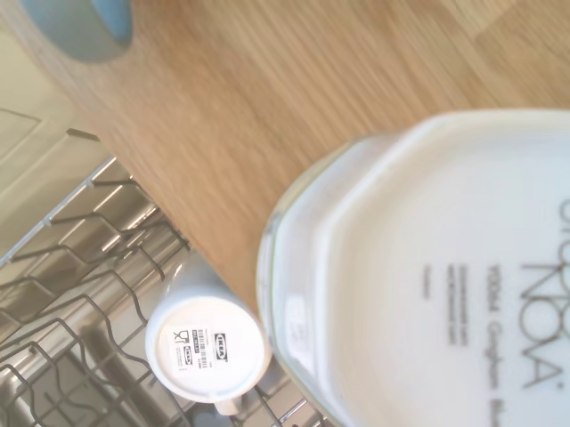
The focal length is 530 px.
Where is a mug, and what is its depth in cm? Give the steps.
Location: (207, 346)
Edge pixels: (157, 304), (263, 373)
Span in the image = √((263 - 157)² + (373 - 304)²) = 126 px
Real span ≈ 8.9 cm
Distance from the camera = focal length × real span / span in the image = 530 × 8.9 / 126 = 37.4 cm
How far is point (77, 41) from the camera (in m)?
0.13
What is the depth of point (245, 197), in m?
0.17
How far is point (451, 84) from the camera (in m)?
0.16
